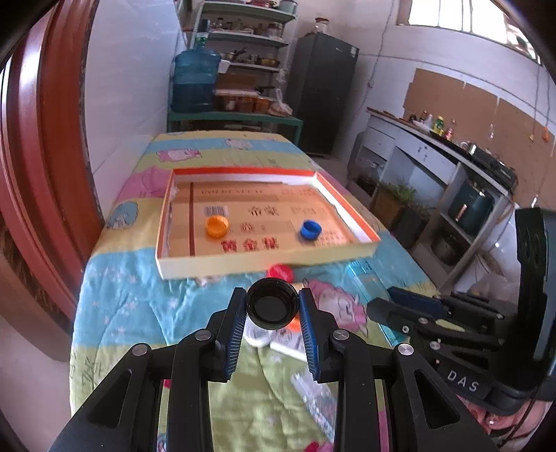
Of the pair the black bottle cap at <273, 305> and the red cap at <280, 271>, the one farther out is the red cap.
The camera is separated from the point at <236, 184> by 39.6 centimetres.
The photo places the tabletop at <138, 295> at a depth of 19.1 centimetres.
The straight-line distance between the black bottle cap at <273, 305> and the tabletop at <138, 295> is 16.3 centimetres.
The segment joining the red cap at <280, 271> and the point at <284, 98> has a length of 247.4 centimetres.
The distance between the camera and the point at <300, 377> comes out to 15.9 centimetres.
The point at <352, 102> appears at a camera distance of 205.8 centimetres.
